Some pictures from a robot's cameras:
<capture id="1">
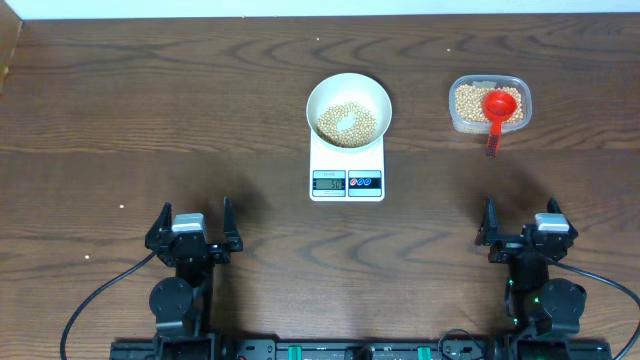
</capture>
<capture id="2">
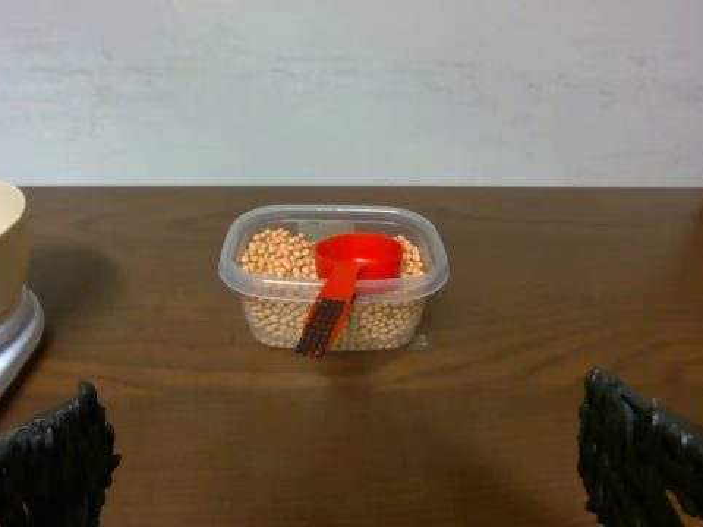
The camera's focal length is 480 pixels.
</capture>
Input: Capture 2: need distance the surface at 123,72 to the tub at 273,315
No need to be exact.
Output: 376 mm.
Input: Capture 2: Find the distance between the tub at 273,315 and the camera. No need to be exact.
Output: 322 mm.
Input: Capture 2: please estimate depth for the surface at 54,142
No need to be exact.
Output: 550 mm.
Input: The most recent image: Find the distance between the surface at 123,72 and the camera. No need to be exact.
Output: 518 mm.
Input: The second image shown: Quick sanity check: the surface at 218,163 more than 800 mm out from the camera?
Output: No.
